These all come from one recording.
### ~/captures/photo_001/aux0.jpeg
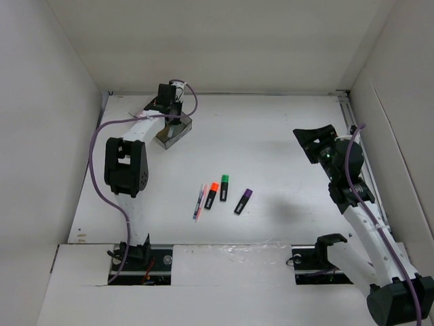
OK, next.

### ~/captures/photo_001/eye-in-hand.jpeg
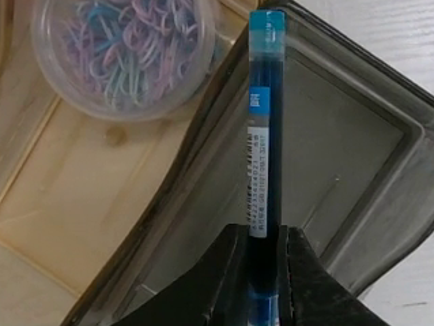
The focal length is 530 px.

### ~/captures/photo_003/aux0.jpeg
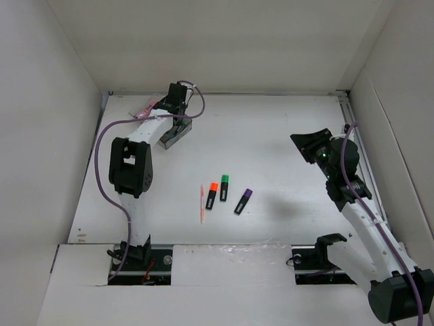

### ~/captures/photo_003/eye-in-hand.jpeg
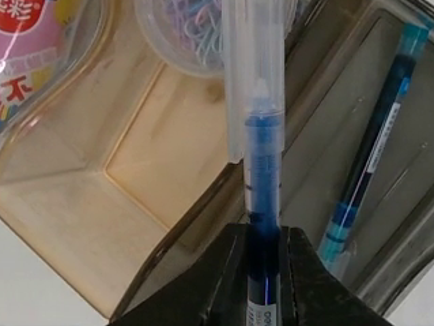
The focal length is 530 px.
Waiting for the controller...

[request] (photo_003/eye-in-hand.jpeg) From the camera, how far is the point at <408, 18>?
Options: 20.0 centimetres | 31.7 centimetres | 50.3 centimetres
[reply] 20.0 centimetres
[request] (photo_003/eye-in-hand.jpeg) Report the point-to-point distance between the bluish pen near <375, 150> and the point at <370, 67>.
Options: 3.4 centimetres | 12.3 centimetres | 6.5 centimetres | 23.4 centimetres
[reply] 3.4 centimetres
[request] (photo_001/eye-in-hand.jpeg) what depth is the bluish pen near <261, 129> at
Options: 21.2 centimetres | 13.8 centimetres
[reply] 13.8 centimetres
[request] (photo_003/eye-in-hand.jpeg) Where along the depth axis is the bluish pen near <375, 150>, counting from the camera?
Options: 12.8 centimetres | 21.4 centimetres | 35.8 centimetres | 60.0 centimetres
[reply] 21.4 centimetres
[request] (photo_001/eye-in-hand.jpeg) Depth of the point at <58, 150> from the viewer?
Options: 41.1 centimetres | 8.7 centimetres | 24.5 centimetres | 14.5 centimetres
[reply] 24.5 centimetres
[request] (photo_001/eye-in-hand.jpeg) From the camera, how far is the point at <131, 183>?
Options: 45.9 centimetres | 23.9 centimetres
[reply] 23.9 centimetres
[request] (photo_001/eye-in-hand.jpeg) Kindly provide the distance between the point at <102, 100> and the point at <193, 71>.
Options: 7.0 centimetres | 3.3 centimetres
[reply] 3.3 centimetres
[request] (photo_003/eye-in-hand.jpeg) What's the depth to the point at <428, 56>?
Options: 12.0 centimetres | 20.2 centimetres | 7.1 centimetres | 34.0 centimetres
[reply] 20.2 centimetres
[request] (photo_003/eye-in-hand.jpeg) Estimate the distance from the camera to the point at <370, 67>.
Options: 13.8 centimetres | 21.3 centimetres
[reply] 21.3 centimetres
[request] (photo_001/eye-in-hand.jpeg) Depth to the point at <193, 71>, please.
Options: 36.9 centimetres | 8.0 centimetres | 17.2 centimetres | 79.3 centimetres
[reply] 17.2 centimetres
